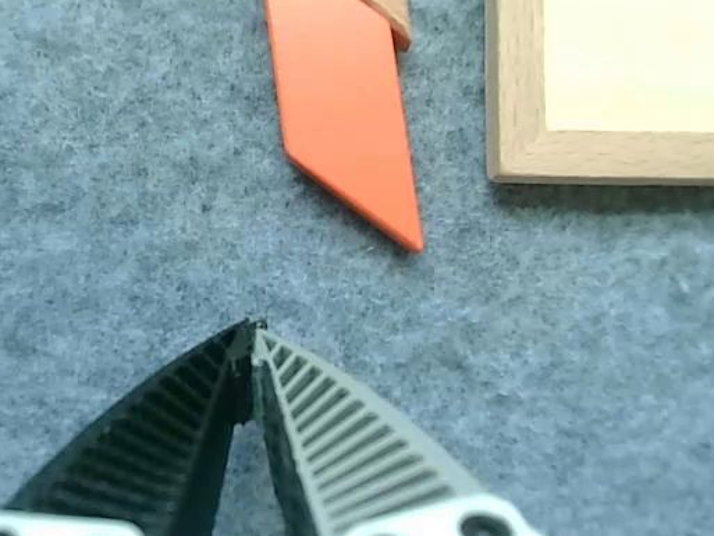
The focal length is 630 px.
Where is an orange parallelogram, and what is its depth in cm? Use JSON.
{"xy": [340, 103], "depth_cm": 12.8}
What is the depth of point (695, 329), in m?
0.133
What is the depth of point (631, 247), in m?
0.135
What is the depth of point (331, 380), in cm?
10.7
